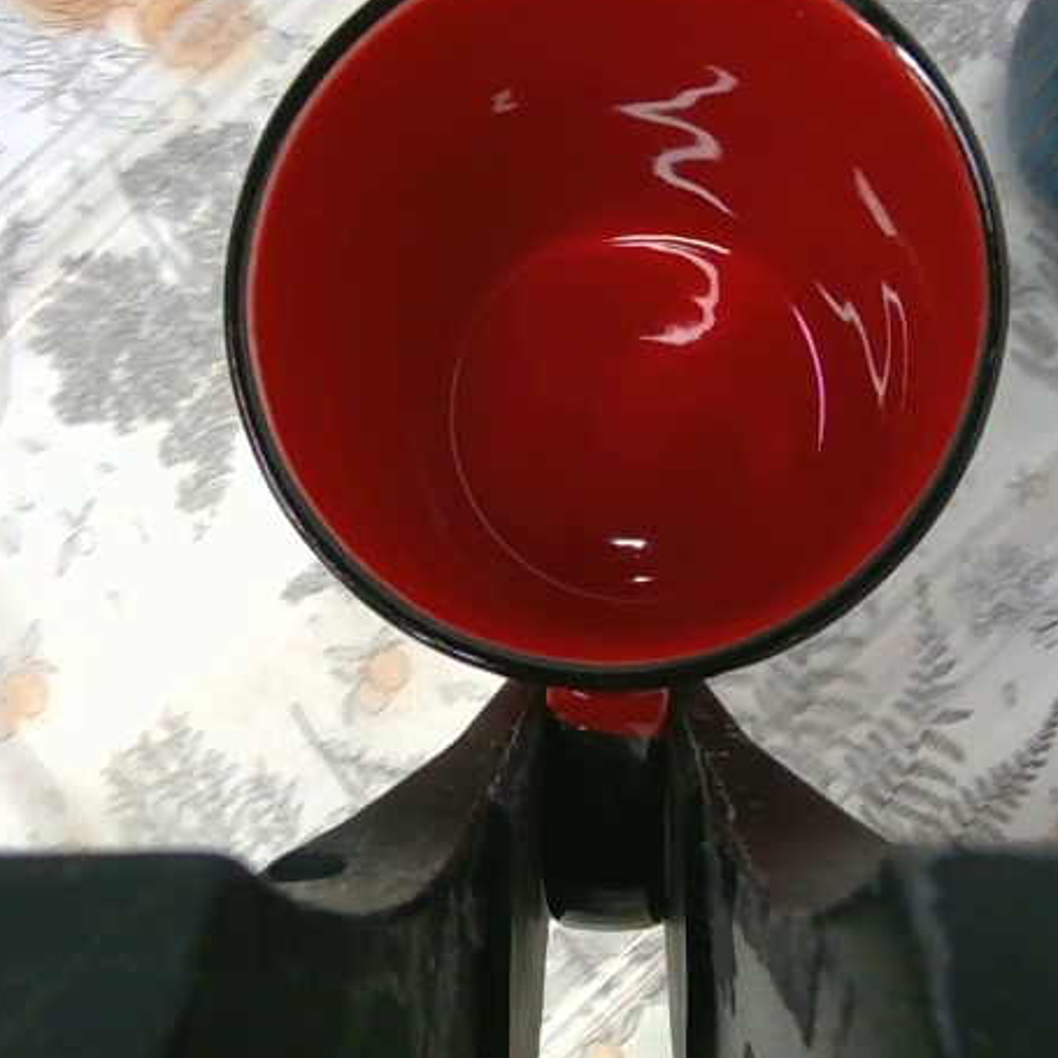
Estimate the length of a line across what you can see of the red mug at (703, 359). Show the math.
Real size ≈ 9.1 cm
Edges: (231, 359), (998, 359)
Apparent size = 998 − 231 = 767 px
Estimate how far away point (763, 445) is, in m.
0.17
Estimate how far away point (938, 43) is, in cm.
25.4
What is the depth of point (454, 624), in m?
0.13
